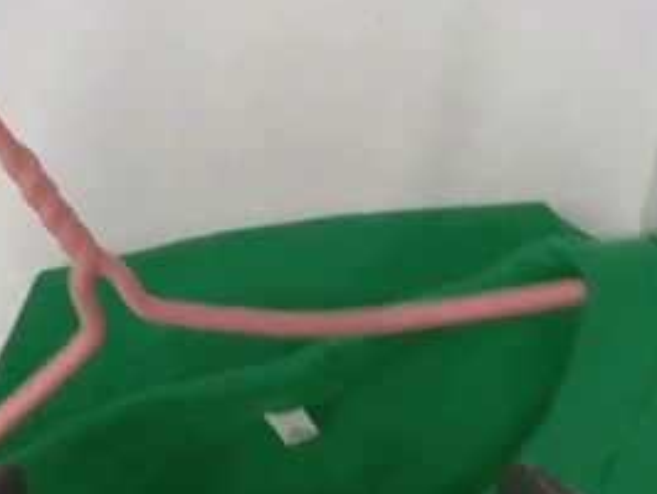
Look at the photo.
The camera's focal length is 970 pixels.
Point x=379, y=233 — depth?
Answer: ~14.2 inches
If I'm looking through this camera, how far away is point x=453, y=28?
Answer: ~15.8 inches
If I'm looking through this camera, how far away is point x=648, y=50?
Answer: ~15.0 inches
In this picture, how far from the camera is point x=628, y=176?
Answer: ~14.6 inches
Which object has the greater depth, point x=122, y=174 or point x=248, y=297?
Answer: Point x=122, y=174
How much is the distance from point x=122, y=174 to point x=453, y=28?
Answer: ~5.9 inches
